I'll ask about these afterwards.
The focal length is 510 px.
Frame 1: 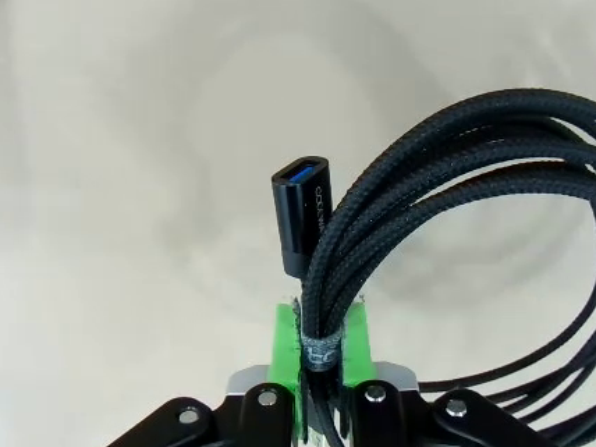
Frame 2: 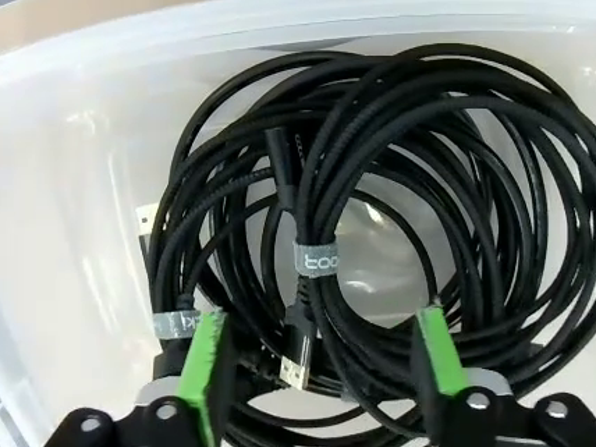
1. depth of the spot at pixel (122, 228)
0.267 m
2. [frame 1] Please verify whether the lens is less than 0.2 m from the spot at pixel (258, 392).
Yep
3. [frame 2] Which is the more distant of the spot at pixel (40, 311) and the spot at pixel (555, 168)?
The spot at pixel (40, 311)
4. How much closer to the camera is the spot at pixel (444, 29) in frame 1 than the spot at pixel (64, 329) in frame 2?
0.065 m
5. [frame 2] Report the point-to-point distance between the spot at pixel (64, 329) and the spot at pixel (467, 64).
0.237 m
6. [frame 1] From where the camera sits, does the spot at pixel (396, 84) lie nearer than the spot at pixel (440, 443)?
Nope
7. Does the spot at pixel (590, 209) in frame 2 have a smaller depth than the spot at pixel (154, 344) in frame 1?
Yep
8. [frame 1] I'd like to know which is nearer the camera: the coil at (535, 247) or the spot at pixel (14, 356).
The coil at (535, 247)
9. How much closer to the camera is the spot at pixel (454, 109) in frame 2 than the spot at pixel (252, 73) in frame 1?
0.037 m
